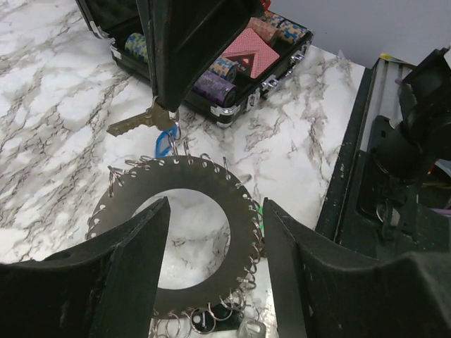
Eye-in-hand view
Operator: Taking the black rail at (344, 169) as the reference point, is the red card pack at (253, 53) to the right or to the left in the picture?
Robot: left
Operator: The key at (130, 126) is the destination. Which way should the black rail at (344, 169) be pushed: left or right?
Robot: left
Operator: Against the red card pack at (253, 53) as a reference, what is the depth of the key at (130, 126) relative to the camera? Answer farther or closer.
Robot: closer
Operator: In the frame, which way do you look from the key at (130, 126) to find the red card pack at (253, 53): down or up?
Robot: up
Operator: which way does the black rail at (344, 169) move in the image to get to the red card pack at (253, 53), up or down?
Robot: up
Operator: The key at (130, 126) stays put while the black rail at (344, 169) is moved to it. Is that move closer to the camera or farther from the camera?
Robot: closer
